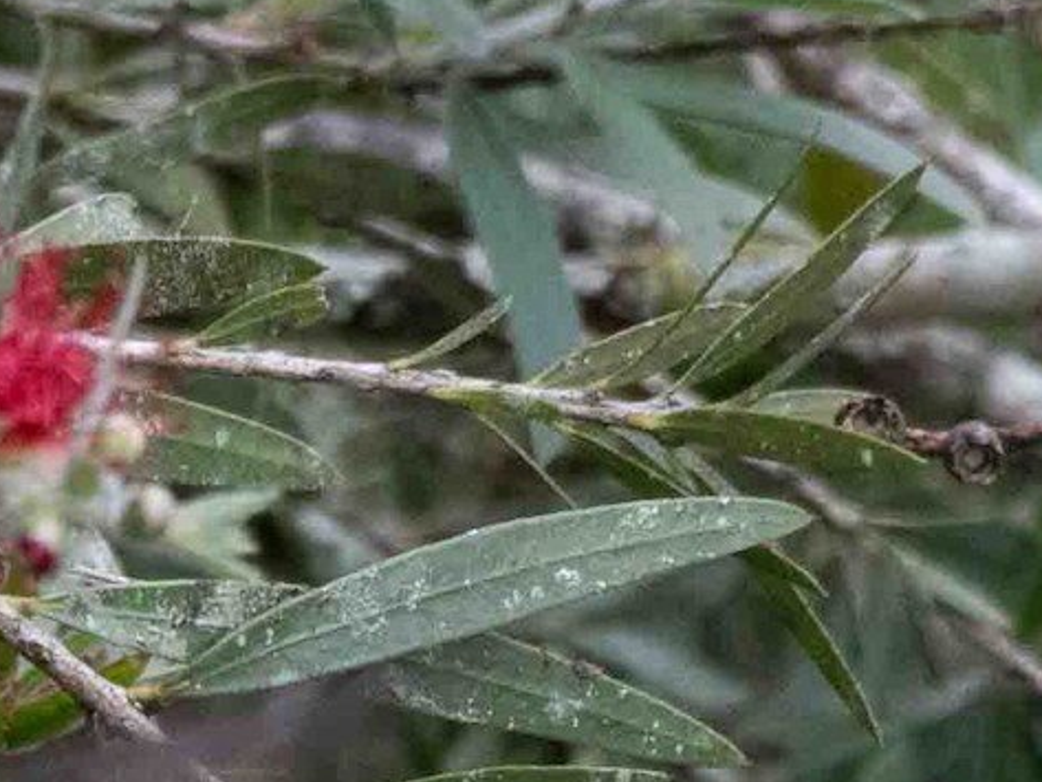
The object referred to as the green leaf near (483,582) is roughly 7.0 centimeters long.
The physical width of the green leaf near (483,582) comes out to 1.1 centimeters.
In this image, the depth of the green leaf near (483,582) is roughly 53.4 centimeters.
